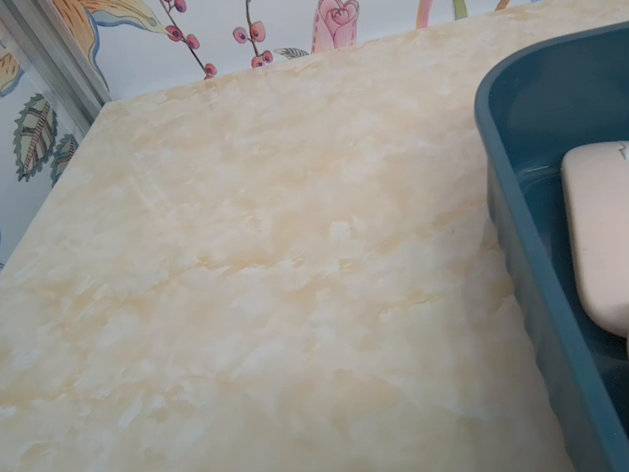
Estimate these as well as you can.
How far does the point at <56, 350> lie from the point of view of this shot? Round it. That's 23 cm.
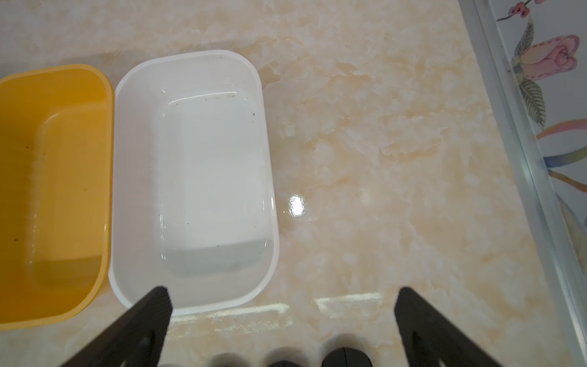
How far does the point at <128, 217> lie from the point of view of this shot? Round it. That's 25 cm.
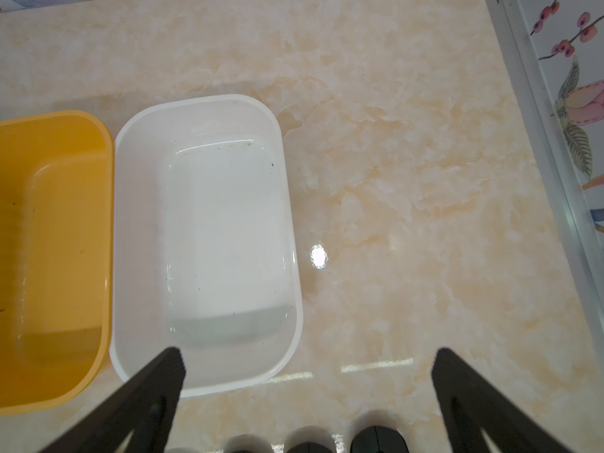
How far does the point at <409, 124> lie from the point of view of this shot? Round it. That's 31 cm.
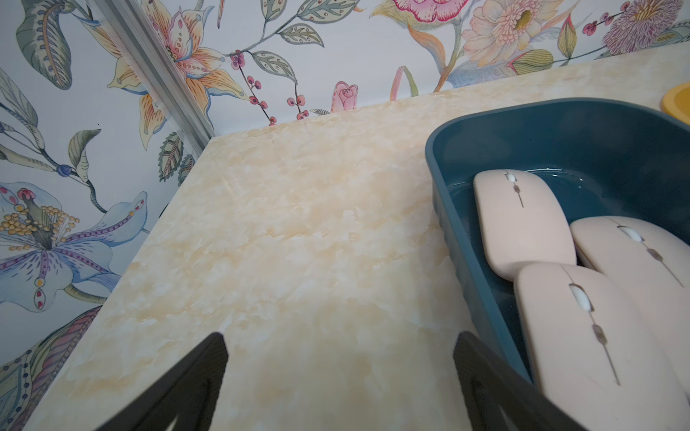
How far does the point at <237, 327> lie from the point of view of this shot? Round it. That's 20 cm.
